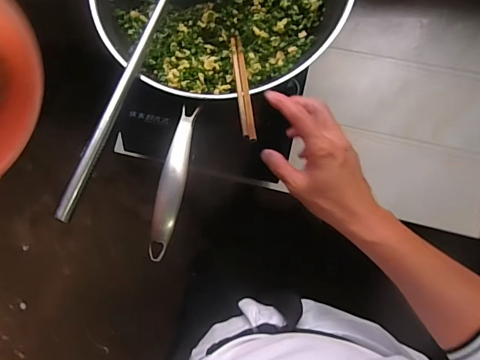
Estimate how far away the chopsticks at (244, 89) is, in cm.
51.0
